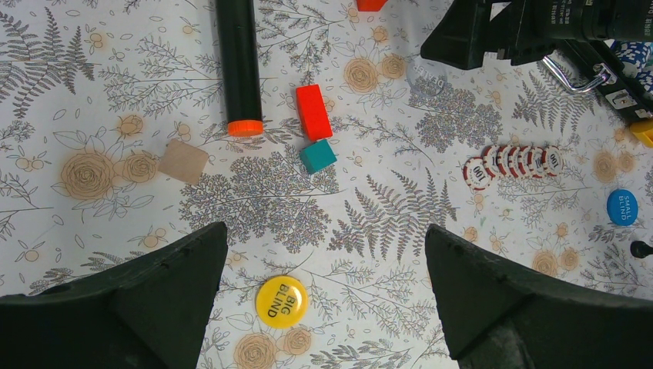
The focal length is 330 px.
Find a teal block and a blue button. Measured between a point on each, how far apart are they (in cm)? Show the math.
Teal block: pixel (316, 155), depth ≈ 31.7 cm
Blue button: pixel (622, 201), depth ≈ 44.7 cm
Gap across the image ≈ 41.7 cm
Depth gap = 44.7 - 31.7 = 13.0 cm
Straight-line distance = sqrt(gap across the image^2 + depth gap^2) = sqrt(41.7^2 + 13.0^2) = 43.7 cm
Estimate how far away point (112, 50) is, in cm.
29.8
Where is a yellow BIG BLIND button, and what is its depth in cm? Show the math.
Location: (282, 297)
Edges: (273, 327), (290, 278)
Span in the image = sqrt((290 - 273)^2 + (327 - 278)^2) = 52 px
True span ≈ 4.9 cm
Depth = focal length * true span / span in the image = 330 * 4.9 / 52 = 31.1 cm
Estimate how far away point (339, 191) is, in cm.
34.6
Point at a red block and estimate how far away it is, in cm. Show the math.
Location: (311, 109)
Edges: (304, 86), (320, 139)
Span in the image = sqrt((320 - 304)^2 + (139 - 86)^2) = 55 px
True span ≈ 5.4 cm
Depth = focal length * true span / span in the image = 330 * 5.4 / 55 = 32.4 cm
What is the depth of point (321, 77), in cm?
34.9
